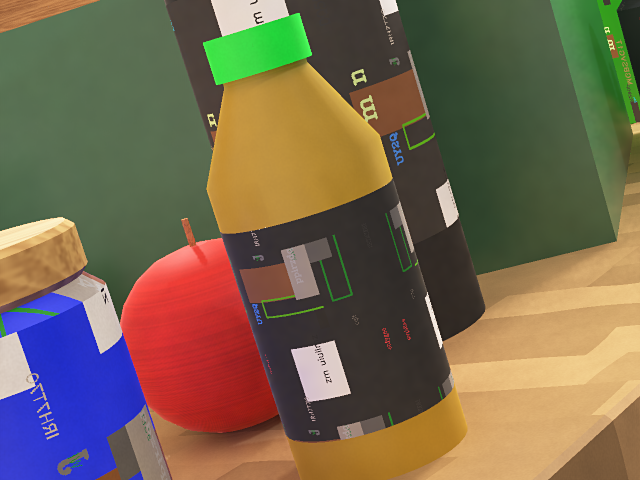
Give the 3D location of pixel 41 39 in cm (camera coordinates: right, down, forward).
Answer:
(-13.2, -9.5, 65.8)

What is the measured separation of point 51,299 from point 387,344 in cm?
10.2

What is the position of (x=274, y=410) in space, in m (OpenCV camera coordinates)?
(-0.016, 0.060, 0.491)

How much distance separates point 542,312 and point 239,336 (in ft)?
0.429

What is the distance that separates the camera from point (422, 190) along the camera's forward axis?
53.7 cm

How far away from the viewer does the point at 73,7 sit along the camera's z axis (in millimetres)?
3006

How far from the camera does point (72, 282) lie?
0.364 meters

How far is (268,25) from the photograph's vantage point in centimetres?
39.8

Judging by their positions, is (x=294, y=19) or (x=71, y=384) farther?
(x=294, y=19)

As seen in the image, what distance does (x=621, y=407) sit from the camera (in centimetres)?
40.9

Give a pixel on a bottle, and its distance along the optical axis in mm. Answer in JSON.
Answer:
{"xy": [325, 266], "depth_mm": 396}

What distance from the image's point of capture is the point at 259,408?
48.4cm

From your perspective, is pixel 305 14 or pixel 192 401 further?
pixel 305 14

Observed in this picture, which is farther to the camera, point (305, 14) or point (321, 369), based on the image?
point (305, 14)

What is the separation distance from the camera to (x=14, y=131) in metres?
0.673

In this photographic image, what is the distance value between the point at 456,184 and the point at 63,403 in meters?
0.312

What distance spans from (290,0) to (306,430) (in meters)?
0.176

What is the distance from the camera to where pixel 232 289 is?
475 mm
